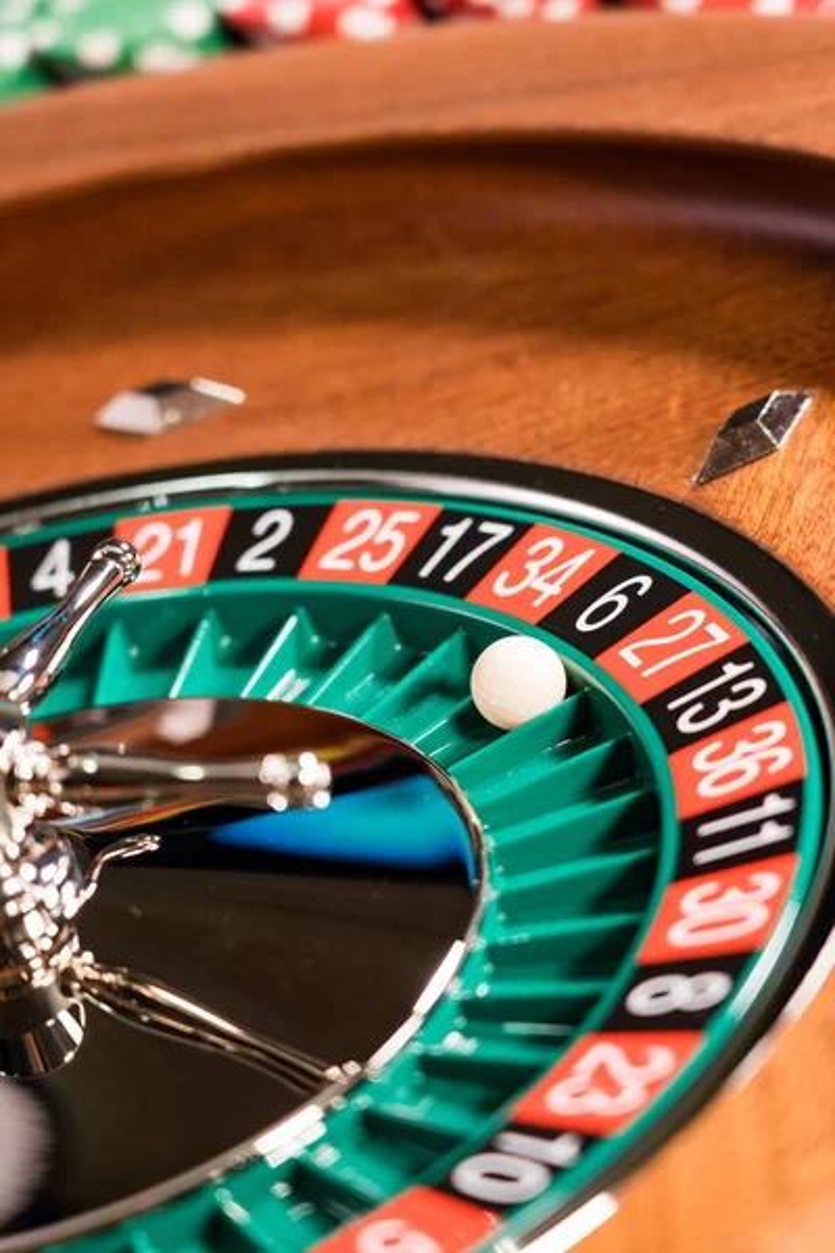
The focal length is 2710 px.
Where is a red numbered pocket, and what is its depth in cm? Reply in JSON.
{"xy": [606, 1080], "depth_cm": 41.8}
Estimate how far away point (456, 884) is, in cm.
46.9
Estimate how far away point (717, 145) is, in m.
0.587
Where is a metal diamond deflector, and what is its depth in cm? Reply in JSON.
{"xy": [165, 406], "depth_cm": 60.5}
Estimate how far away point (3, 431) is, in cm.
61.8
